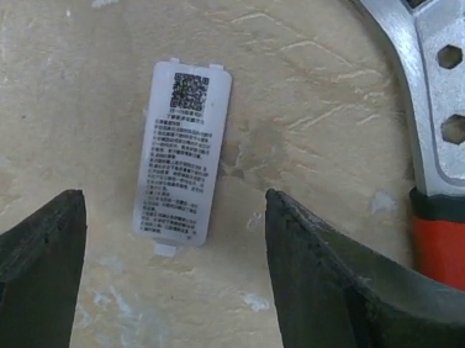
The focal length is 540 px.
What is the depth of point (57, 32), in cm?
16.7
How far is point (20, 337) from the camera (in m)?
0.087
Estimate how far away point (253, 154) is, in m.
0.168
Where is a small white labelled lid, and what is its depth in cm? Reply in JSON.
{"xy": [185, 153], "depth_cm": 16.9}
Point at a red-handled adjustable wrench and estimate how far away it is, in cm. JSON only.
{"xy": [450, 54], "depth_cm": 14.6}
